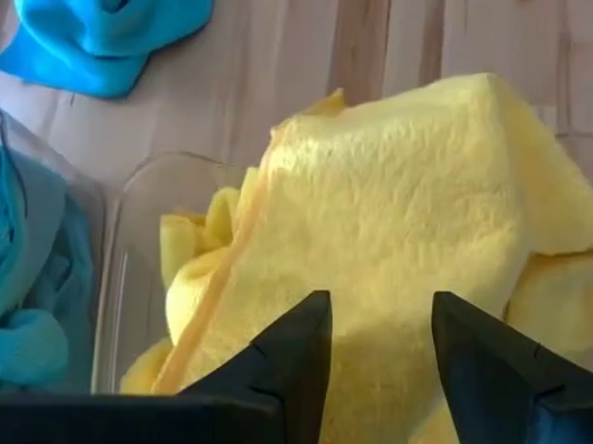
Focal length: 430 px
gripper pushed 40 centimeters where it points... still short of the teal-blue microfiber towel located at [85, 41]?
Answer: no
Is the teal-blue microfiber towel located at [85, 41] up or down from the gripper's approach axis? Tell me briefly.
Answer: You'd move up.
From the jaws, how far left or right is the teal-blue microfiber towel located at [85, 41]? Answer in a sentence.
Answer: The horizontal offset in the image from the tool tip to the teal-blue microfiber towel located at [85, 41] is 21.1 centimeters to the left.
